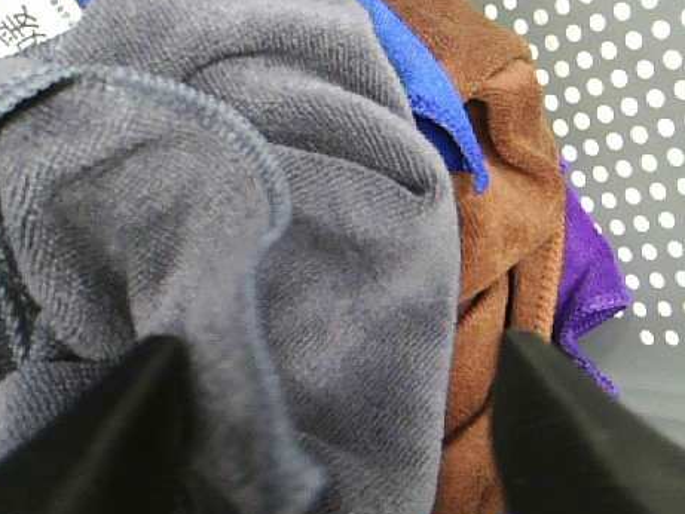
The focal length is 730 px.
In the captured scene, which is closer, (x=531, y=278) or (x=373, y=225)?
(x=373, y=225)

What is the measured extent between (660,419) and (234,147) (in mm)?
200

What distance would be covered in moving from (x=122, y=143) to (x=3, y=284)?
0.040m

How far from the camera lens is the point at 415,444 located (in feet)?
0.576

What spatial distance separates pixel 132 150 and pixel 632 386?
21.6cm

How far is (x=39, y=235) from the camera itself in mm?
134

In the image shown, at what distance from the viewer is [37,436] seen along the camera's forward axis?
3.45 inches

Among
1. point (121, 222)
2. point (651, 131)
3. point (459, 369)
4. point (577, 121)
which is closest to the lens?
point (121, 222)

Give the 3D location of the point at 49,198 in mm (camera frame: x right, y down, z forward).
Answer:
(-53, -11, 132)

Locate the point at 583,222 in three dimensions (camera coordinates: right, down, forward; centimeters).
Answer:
(8.9, -1.3, 27.1)

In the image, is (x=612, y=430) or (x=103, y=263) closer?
(x=612, y=430)

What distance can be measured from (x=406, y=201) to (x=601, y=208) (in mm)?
133

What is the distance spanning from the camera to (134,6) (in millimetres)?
150

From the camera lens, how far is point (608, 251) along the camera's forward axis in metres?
0.269

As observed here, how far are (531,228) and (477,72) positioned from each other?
4.9 cm

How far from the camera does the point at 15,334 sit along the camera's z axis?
14.9 centimetres

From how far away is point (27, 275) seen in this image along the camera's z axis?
0.450 ft

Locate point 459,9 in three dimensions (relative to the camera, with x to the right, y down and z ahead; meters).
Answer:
(0.038, -0.079, 0.229)

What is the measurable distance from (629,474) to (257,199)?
0.078 m

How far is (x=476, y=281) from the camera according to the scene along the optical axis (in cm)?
21.3

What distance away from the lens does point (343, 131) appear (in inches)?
6.39

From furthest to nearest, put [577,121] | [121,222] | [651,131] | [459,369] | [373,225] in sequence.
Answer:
1. [577,121]
2. [651,131]
3. [459,369]
4. [373,225]
5. [121,222]

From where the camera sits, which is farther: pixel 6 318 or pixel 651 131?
pixel 651 131
